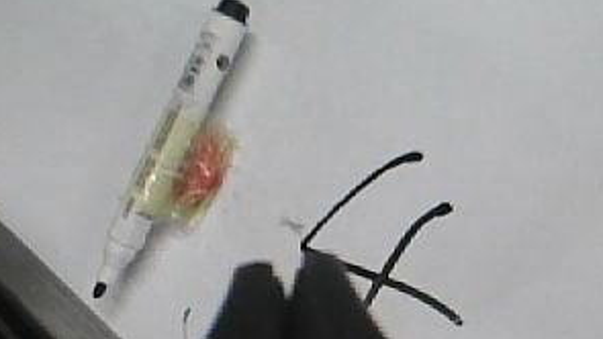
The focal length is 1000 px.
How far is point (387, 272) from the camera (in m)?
0.356
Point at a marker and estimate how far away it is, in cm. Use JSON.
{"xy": [150, 199], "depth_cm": 39.0}
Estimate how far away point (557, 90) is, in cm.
34.0
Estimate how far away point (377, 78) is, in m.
0.378
